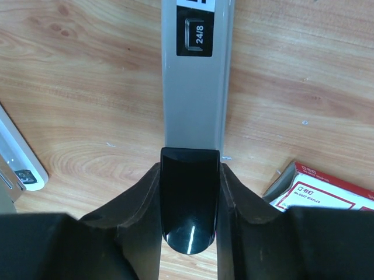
[INFO] pixel (x=287, y=144) depth (from camera) (cm): 16
[INFO] pixel (x=98, y=114) rearward offset from the stapler at (x=196, y=88) (cm): 5
[INFO] Euclidean distance the stapler at (x=196, y=88) to pixel (x=234, y=181) (cm): 4
[INFO] depth to pixel (x=267, y=33) (cm): 12
[INFO] which farther pixel (x=234, y=181) vs pixel (x=75, y=182): pixel (x=75, y=182)
[INFO] est. distance pixel (x=287, y=144) to pixel (x=202, y=227) (cm): 8
[INFO] pixel (x=267, y=33) to pixel (x=161, y=132) dist (cm): 8
[INFO] extra depth of pixel (x=161, y=132) over pixel (x=202, y=227) (cm): 4
